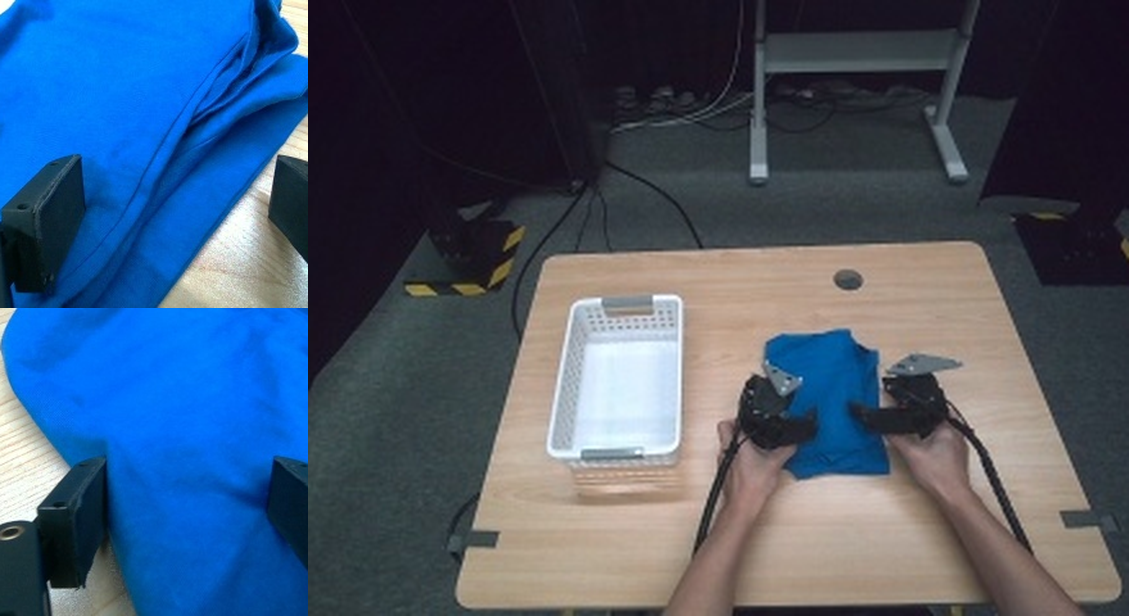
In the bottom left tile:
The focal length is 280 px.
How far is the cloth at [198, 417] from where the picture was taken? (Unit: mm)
106
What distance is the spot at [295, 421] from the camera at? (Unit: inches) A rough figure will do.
4
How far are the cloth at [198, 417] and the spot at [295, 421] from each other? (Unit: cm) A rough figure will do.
4
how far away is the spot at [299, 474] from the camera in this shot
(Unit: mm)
76
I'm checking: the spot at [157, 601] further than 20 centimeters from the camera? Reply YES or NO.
NO
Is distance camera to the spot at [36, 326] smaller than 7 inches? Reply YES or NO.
YES
